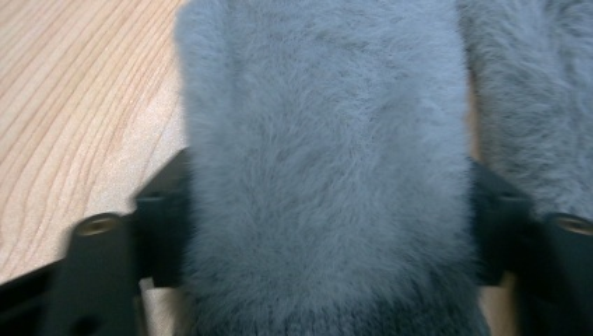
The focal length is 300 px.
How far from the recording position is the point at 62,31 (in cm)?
12.2

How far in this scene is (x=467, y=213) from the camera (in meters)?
0.079

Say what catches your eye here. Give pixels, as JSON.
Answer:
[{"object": "grey mitten", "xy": [322, 174]}]

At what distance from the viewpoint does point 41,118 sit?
0.113 metres

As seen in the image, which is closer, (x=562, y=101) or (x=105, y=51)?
(x=562, y=101)

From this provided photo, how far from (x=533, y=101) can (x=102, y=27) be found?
0.159 meters

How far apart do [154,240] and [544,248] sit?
0.285ft

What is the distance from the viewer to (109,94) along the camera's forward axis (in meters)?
0.115

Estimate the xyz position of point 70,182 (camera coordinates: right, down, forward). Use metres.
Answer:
(-0.080, 0.005, 0.107)

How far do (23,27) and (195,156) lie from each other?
0.103 metres

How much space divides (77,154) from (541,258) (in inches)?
5.54

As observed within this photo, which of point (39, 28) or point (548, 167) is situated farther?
point (39, 28)

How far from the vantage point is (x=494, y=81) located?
101mm

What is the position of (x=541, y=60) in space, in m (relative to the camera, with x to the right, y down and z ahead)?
(0.076, -0.033, 0.093)

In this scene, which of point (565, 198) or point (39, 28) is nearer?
point (565, 198)

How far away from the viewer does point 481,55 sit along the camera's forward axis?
0.094 metres

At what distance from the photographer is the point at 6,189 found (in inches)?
4.16

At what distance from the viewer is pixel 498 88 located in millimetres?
100
